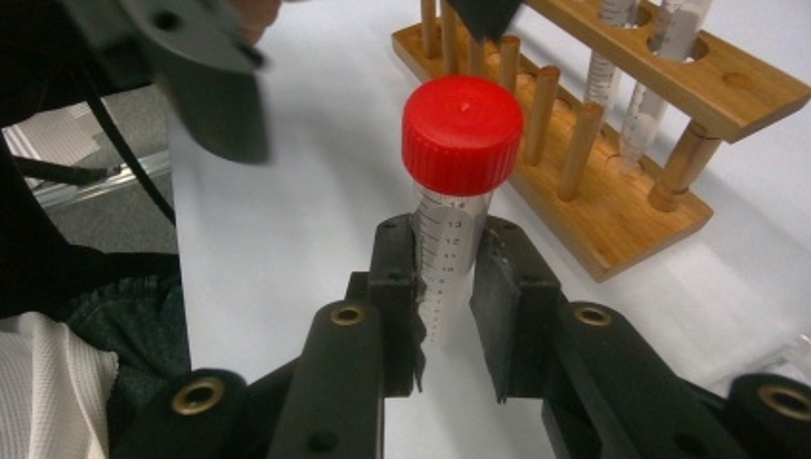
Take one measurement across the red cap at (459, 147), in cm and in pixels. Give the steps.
Actual span ≈ 1.8 cm
Endpoints: (455, 193), (467, 77)
Span in pixels = √((467 − 455)² + (193 − 77)²) = 117 px
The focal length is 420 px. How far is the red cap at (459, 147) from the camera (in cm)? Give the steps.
Distance = focal length × actual span / span in pixels = 420 × 1.8 / 117 = 6.5 cm
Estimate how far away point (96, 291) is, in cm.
30.5
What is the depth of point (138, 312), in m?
0.29
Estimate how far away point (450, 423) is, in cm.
17.4
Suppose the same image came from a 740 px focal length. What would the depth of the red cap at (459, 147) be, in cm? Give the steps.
Distance = focal length × actual span / span in pixels = 740 × 1.8 / 117 = 11.4 cm
